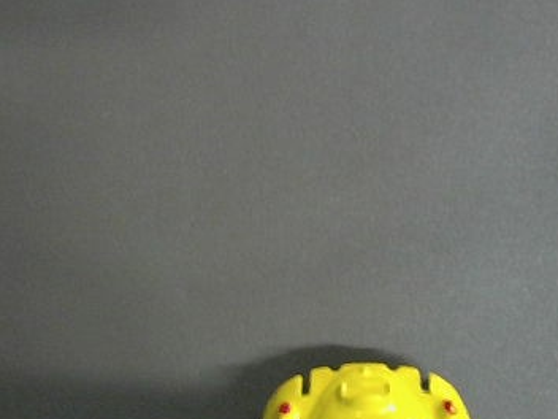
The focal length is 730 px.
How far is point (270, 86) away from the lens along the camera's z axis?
0.535ft

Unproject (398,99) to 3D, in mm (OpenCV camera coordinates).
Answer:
(26, -24, 161)

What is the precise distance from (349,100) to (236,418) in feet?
0.25

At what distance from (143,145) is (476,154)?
0.243 ft

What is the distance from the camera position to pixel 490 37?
0.16 metres

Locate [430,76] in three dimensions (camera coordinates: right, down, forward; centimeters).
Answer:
(3.3, -2.9, 16.0)

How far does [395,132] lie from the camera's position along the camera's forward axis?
16.1 centimetres

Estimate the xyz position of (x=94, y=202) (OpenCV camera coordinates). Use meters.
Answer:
(-0.042, -0.002, 0.167)

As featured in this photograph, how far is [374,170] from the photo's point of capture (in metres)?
0.16

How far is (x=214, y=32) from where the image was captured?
0.16 m

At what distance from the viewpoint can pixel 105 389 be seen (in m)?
0.17

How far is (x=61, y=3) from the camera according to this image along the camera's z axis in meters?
0.17

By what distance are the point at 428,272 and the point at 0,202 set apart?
0.10 meters

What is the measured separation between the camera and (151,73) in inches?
6.49

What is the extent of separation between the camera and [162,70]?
0.17 metres

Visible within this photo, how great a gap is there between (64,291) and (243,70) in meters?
0.06

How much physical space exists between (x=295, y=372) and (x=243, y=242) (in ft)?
0.10

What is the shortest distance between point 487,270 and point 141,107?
0.279 feet
